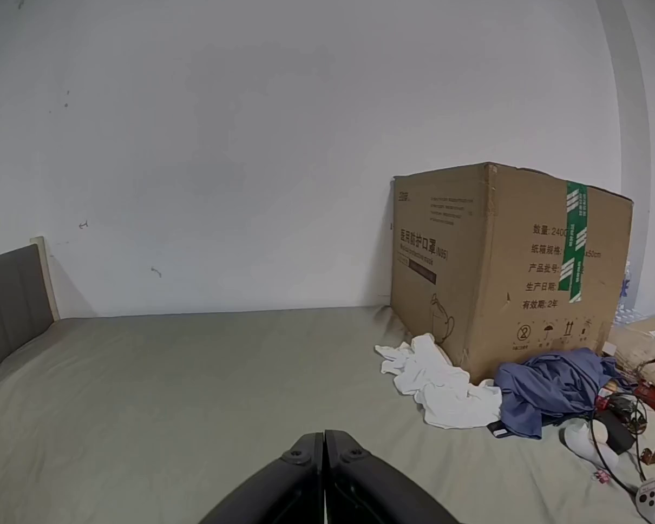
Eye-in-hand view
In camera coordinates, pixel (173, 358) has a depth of 76.2 centimeters.
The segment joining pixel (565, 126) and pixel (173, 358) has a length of 184.8 centimeters.
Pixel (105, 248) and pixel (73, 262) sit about 19.7 centimeters from each other.
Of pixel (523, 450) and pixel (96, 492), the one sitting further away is pixel (523, 450).
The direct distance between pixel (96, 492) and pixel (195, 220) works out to 93.9 centimeters.
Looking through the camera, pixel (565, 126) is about 110.0 centimeters away.
